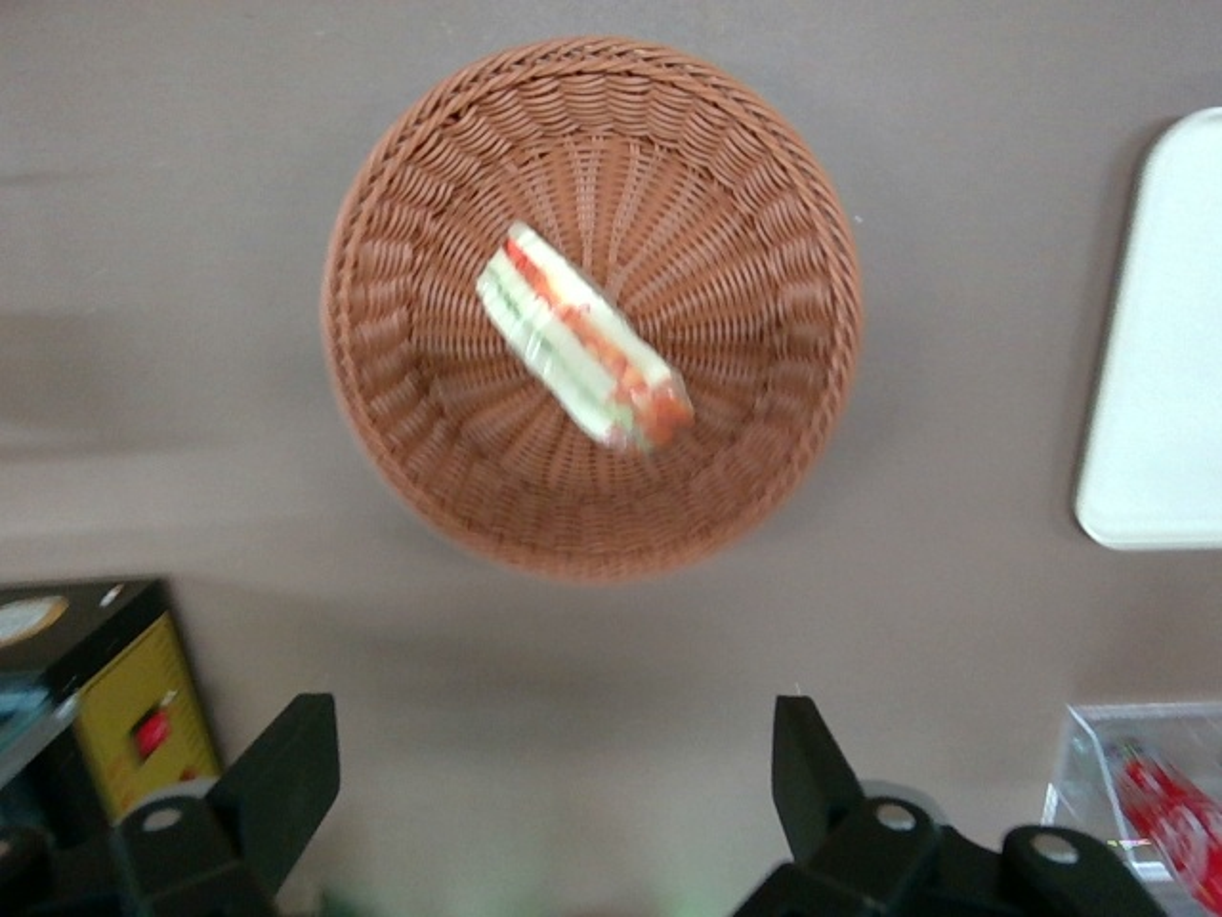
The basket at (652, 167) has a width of 11.4 in.
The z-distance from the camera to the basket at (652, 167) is 16.4 in.
